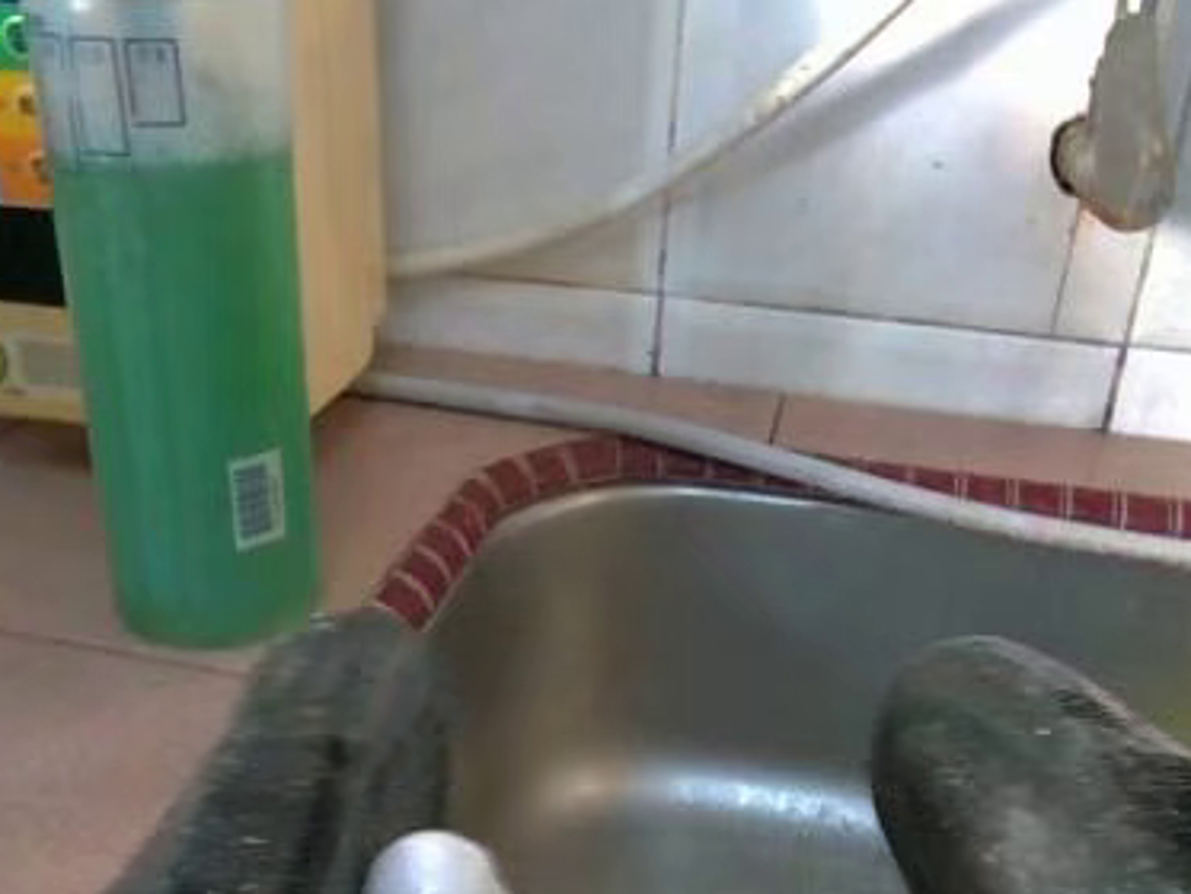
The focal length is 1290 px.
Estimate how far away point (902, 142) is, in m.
0.502
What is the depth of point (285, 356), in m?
0.342
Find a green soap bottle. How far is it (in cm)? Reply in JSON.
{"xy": [158, 52], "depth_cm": 29.3}
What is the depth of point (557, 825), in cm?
50.6
